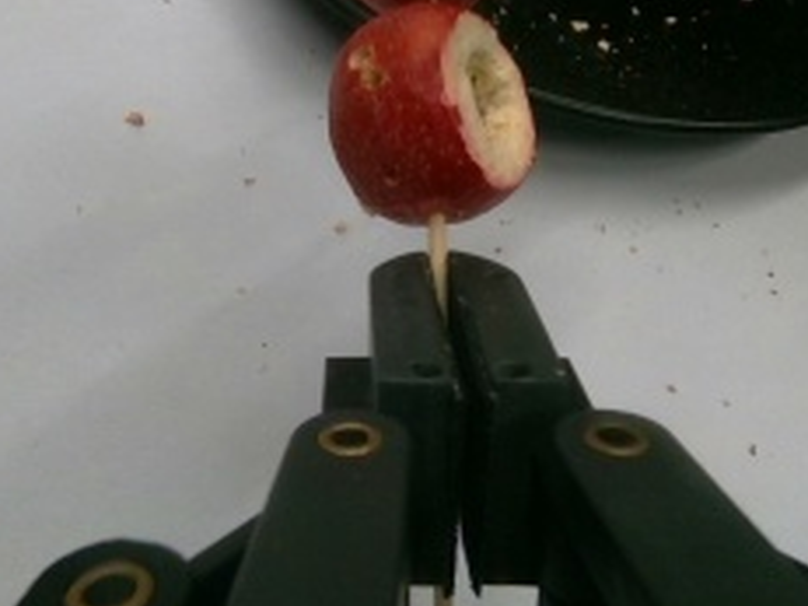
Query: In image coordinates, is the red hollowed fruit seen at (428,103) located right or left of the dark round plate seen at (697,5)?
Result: left
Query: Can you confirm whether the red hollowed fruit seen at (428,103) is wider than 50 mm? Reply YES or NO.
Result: NO
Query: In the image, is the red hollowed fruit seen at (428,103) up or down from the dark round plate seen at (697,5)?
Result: down
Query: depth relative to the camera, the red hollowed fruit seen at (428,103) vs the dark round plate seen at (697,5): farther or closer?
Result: closer
